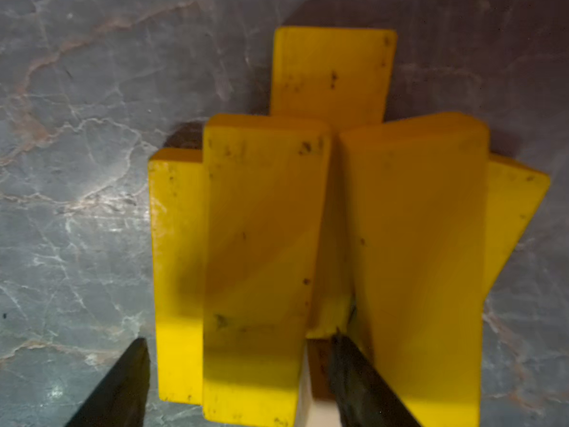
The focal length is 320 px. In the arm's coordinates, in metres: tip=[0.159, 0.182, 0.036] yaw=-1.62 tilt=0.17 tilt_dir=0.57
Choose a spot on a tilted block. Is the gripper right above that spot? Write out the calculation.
Tilted block: at (417, 266)
Spot straight below the gripper: (240, 356)
Offset right in the picture ≈ 0.044 m
Offset up in the picture ≈ 0.032 m
Picture right, in the arm's axes = (cos(yaw), sin(yaw)) = (cos(-1.62), sin(-1.62)) = (-0.049, -0.999)
Picture up, in the arm's axes = (-sin(yaw), cos(yaw)) = (0.999, -0.049)
Move = offset right × picture right + offset up × picture up = 0.044 × (-0.049, -0.999) + 0.032 × (0.999, -0.049) = (0.030, -0.046) m
Target = tip + move = (0.159, 0.182) + (0.030, -0.046) = (0.189, 0.136) m
Distance to move = √(0.030² + (-0.046)²) = 0.055 m
Lined up (within 0.02 m)? 0.055 ≥ 0.02, so no
